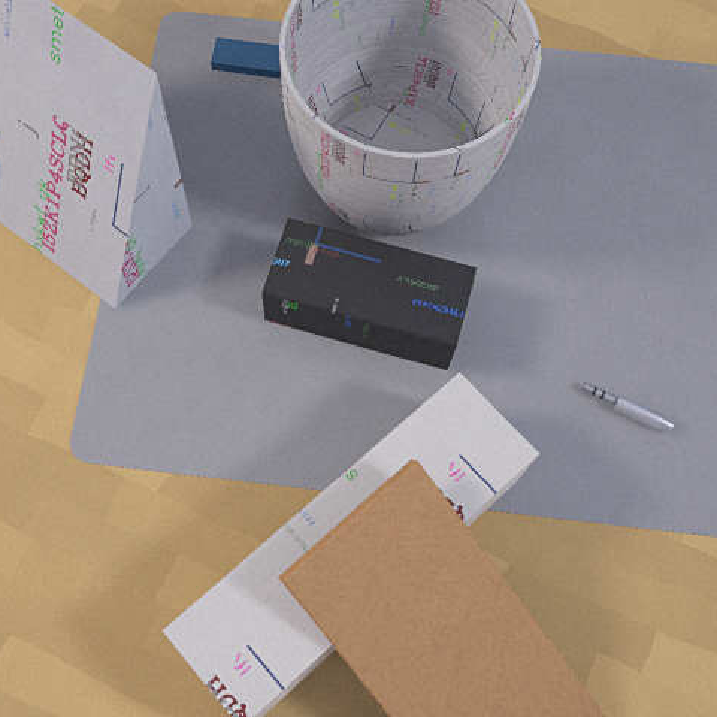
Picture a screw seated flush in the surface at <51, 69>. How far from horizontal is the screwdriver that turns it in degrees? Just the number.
25

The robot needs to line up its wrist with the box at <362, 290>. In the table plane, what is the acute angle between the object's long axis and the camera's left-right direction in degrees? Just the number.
16

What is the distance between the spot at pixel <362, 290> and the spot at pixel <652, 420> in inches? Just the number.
5

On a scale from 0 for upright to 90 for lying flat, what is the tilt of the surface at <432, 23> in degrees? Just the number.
7

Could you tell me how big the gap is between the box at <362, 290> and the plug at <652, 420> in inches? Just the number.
2

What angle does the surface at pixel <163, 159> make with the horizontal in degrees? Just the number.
90

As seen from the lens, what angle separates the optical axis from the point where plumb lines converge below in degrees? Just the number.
21

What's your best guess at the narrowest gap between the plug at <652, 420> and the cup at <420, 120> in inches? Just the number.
3

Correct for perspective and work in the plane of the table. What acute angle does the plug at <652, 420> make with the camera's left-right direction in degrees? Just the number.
27

